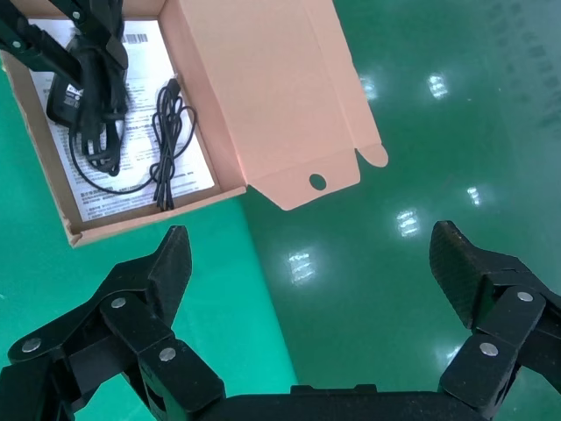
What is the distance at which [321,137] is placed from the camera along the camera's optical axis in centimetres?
51.0

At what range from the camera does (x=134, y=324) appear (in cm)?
9.3

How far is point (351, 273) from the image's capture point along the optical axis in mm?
580

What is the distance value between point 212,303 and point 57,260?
16.4 cm

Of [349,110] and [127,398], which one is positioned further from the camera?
[349,110]

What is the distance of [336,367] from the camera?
525 millimetres

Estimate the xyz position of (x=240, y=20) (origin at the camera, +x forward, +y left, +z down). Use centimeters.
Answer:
(47.4, 4.9, -23.5)

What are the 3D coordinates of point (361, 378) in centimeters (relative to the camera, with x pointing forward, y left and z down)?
(55.0, -11.8, 24.4)

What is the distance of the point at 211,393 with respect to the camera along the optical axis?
7.3cm

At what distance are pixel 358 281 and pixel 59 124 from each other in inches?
17.46

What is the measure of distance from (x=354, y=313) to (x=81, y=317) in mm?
513

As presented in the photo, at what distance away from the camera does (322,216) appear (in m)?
0.565

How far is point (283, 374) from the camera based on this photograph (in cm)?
46.7

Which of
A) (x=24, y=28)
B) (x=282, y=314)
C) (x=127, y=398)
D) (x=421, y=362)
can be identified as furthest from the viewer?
(x=421, y=362)

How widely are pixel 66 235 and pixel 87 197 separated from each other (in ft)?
0.163

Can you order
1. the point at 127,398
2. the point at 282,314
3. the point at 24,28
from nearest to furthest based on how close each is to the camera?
1. the point at 24,28
2. the point at 127,398
3. the point at 282,314

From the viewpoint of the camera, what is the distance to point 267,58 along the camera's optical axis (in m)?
0.486

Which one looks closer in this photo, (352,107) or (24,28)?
(24,28)

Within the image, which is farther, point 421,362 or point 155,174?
point 421,362

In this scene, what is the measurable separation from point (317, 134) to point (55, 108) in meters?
0.299

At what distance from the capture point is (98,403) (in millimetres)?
354

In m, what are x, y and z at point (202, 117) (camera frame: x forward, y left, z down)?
(0.461, 0.094, -0.111)

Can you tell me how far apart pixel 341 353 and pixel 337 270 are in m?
0.117
